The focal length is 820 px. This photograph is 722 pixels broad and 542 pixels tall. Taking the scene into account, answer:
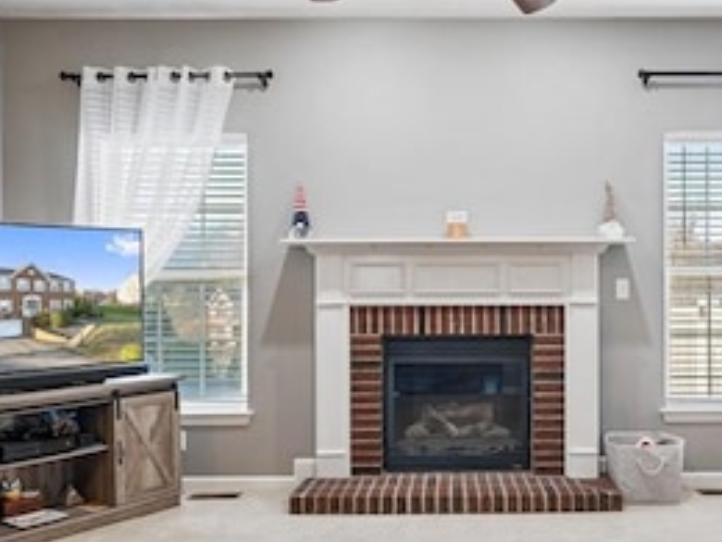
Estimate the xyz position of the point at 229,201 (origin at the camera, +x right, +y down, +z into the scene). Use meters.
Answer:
(-0.75, -0.40, 4.96)

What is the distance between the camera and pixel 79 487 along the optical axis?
14.6ft

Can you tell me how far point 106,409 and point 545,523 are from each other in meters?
2.27

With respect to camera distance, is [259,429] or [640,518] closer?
[640,518]

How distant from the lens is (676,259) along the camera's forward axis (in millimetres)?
4664

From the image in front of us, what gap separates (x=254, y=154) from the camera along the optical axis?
16.1 feet

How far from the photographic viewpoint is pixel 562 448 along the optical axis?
15.0ft

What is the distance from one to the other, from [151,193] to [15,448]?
1.57 meters

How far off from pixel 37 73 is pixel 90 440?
218cm

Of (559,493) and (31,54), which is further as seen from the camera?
(31,54)

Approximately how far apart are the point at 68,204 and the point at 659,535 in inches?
147

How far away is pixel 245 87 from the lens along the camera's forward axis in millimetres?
4911

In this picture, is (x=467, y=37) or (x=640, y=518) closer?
(x=640, y=518)

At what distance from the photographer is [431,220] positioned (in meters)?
4.81

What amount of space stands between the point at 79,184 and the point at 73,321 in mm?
936

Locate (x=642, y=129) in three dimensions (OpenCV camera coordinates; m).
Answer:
(1.66, -0.83, 4.66)

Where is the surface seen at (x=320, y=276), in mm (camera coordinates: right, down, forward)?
(-206, 34, 4728)

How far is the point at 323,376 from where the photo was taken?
4.71 meters

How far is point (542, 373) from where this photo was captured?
4590mm

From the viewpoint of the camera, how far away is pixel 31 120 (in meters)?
5.04

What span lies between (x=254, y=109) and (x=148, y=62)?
2.19ft
